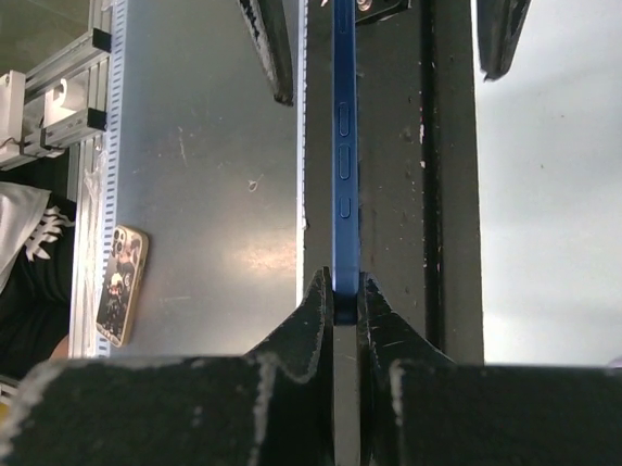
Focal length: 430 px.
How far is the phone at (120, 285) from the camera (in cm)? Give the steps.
Physical size ≈ 15.0 cm
Edges: (109, 341), (133, 229)
Apparent size = √((133 − 109)² + (341 − 229)²) = 115 px
Distance = focal length × physical size / apparent size = 430 × 15.0 / 115 = 56.1 cm
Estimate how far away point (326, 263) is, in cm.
37.2
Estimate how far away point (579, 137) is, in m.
0.272
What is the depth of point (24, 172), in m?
0.884
